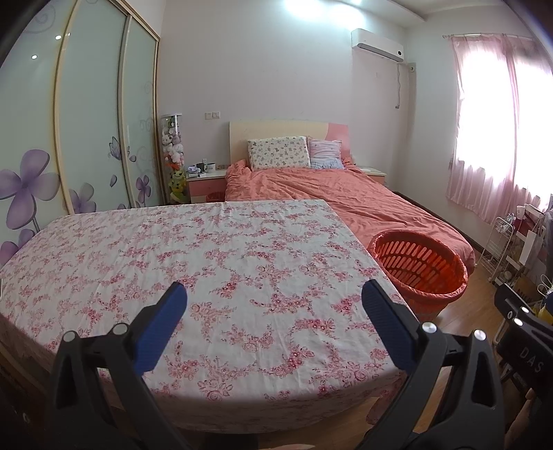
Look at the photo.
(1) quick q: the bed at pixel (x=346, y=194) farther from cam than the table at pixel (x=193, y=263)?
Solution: Yes.
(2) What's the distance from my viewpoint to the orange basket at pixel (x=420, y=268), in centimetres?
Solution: About 52.6 centimetres.
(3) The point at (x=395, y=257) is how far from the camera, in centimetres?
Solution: About 55.8 centimetres.
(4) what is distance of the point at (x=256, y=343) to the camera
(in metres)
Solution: About 0.243 metres.
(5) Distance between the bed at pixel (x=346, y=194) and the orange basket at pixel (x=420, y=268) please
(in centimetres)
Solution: About 115.4 centimetres.
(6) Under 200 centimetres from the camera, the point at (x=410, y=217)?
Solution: Yes.
